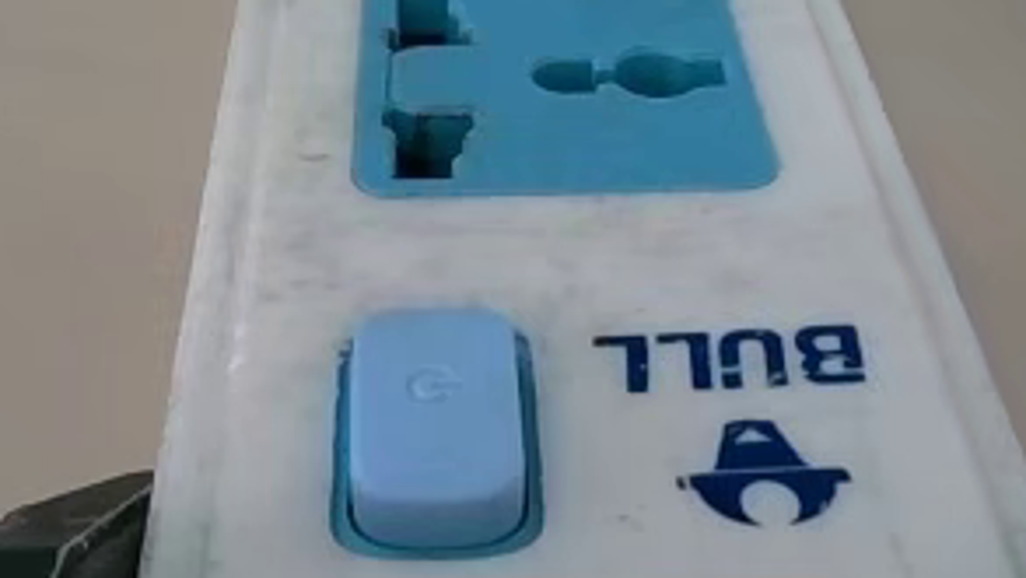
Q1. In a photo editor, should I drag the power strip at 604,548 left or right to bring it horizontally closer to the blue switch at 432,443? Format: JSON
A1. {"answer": "left"}

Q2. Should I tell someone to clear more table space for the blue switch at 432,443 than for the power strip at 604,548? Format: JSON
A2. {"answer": "no"}

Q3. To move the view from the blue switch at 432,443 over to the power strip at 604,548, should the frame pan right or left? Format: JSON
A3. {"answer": "right"}

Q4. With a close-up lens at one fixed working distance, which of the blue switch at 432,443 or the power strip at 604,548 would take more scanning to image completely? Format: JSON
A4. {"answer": "the power strip"}

